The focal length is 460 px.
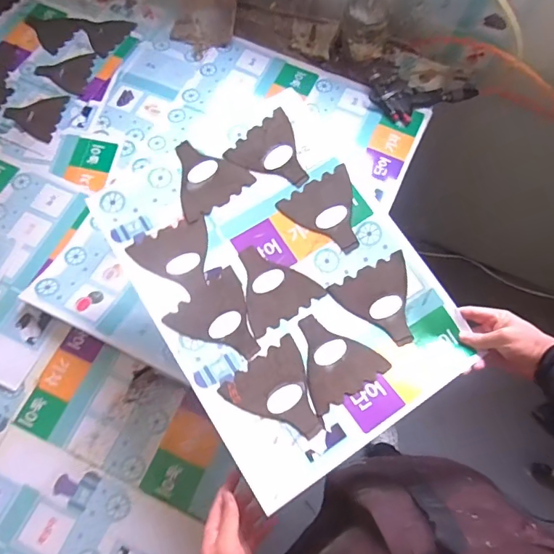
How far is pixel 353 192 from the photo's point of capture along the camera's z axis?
27.17 inches

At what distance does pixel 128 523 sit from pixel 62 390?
235mm

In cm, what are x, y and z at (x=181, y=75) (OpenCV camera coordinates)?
(-20.4, -43.1, 98.6)

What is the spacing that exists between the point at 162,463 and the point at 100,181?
0.533 meters

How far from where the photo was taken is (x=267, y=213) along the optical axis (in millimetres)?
695

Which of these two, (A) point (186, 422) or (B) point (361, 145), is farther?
(B) point (361, 145)

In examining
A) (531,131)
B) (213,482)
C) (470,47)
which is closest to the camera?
(213,482)

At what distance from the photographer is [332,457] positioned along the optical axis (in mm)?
559

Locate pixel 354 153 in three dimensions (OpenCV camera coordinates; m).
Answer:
(0.160, -0.254, 0.947)

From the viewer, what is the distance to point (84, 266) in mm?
815

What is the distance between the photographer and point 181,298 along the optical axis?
25.27 inches

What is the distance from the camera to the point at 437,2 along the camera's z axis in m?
0.880

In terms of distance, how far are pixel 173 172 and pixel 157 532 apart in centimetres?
54.6

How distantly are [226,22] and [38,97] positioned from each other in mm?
429

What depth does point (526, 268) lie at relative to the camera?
4.701 feet

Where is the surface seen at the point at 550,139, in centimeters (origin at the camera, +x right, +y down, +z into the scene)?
(64.7, -32.5, 109.1)

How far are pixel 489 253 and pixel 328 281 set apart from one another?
103.8cm

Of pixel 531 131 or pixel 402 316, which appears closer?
pixel 402 316

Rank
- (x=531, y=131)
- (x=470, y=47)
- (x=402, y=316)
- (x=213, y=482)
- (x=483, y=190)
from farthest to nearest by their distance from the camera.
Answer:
(x=483, y=190) > (x=531, y=131) > (x=470, y=47) > (x=213, y=482) > (x=402, y=316)

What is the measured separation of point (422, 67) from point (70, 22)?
786 mm

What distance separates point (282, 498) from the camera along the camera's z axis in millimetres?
529

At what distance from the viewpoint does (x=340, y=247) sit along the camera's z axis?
68.0 centimetres
